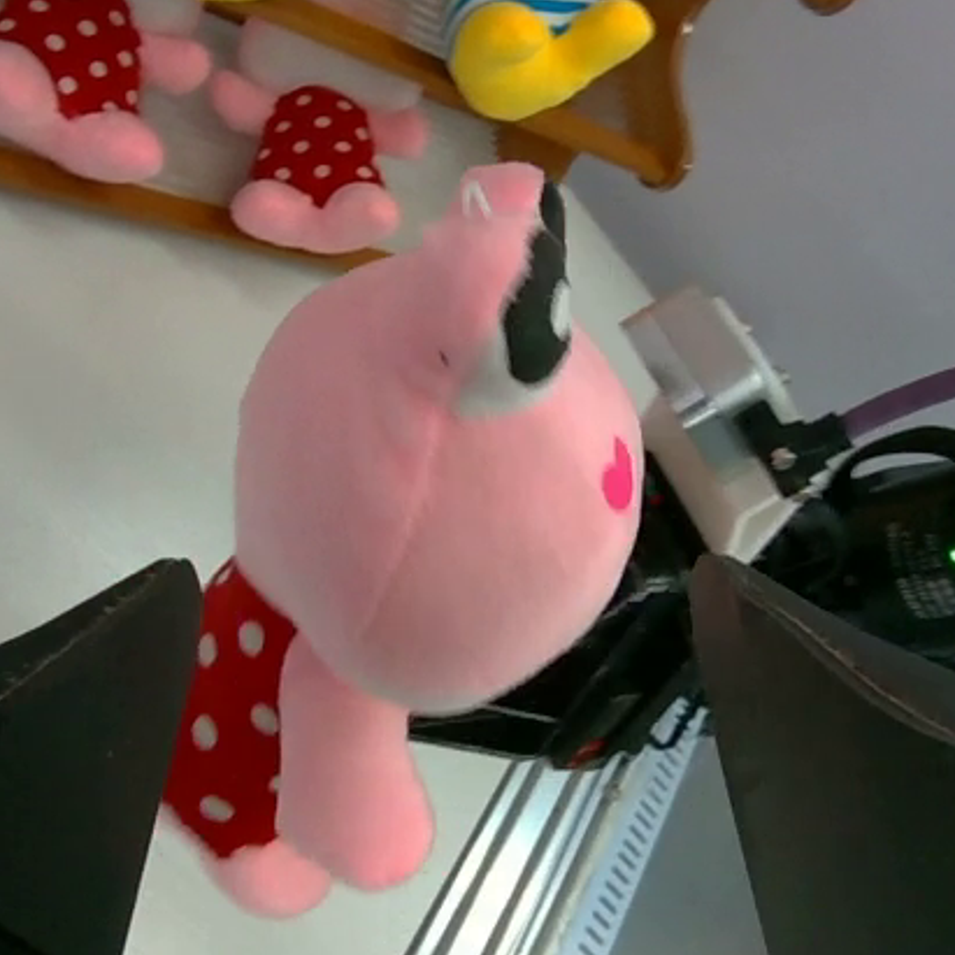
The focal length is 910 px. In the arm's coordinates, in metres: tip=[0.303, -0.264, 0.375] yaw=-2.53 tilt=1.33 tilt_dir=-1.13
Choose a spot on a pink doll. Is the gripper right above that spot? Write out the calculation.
Pink doll: pixel (440, 437)
Going straight down, the gripper lands at: (223, 670)
Gap right in the picture ≈ 0.002 m
Gap up in the picture ≈ 0.028 m
Picture right, in the arm's axes = (cos(yaw), sin(yaw)) = (cos(-2.53), sin(-2.53)) = (-0.819, -0.574)
Picture up, in the arm's axes = (-sin(yaw), cos(yaw)) = (0.574, -0.819)
Move = gap right · picture right + gap up · picture up = 0.002 · (-0.819, -0.574) + 0.028 · (0.574, -0.819) = (0.014, -0.024) m
Target = tip + move = (0.303, -0.264) + (0.014, -0.024) = (0.317, -0.288) m
Length of the move = √(0.014² + (-0.024)²) = 0.028 m
Lined up (within 0.02 m)? 0.028 ≥ 0.02, so no
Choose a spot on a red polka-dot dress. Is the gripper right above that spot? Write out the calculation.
Red polka-dot dress: pixel (68, 19)
Going straight down, the gripper lands at: (223, 670)
Gap right in the picture ≈ -0.057 m
Gap up in the picture ≈ 0.337 m
Picture right, in the arm's axes = (cos(yaw), sin(yaw)) = (cos(-2.53), sin(-2.53)) = (-0.819, -0.574)
Picture up, in the arm's axes = (-sin(yaw), cos(yaw)) = (0.574, -0.819)
Move = gap right · picture right + gap up · picture up = -0.057 · (-0.819, -0.574) + 0.337 · (0.574, -0.819) = (0.240, -0.243) m
Target = tip + move = (0.303, -0.264) + (0.240, -0.243) = (0.543, -0.507) m
Length of the move = √(0.240² + (-0.243)²) = 0.342 m
Lined up (within 0.02 m)? 0.342 ≥ 0.02, so no
